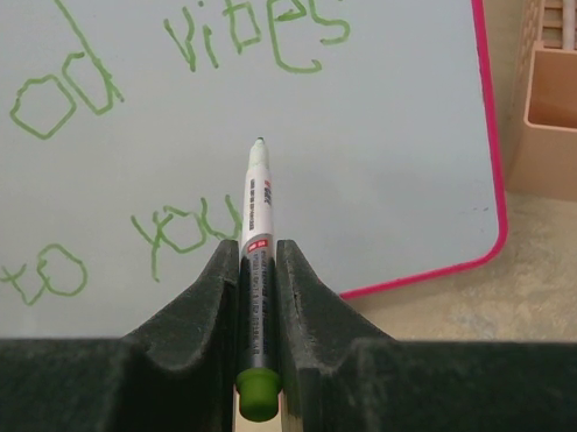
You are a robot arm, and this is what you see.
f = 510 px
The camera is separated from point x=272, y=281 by 12.9 cm.
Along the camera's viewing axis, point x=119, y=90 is 28.7 cm out.
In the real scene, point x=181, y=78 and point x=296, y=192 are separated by 9.9 cm, point to point.
